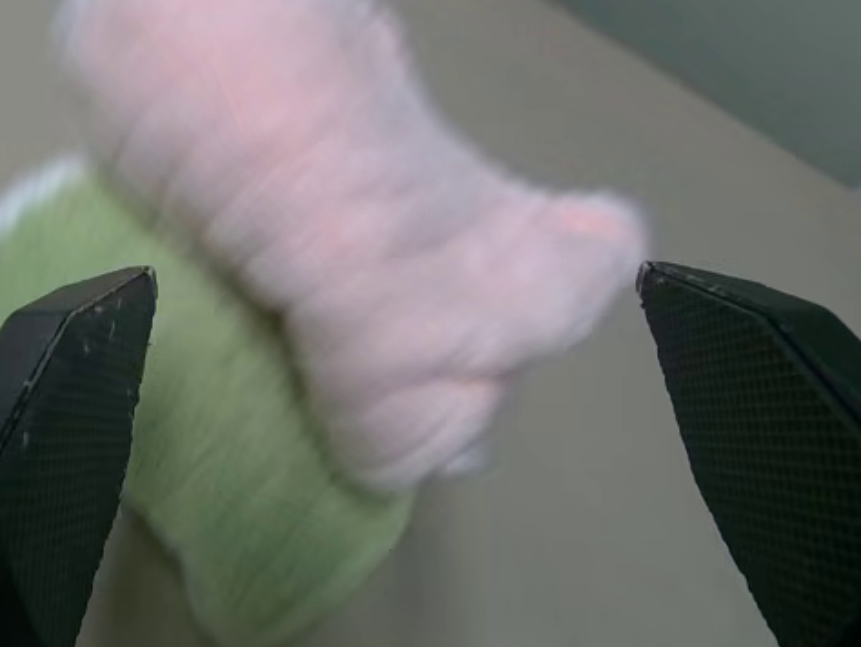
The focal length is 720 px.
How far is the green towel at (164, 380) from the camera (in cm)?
16.7
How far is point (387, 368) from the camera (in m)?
0.131
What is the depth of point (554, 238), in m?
0.140
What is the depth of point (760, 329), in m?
0.077
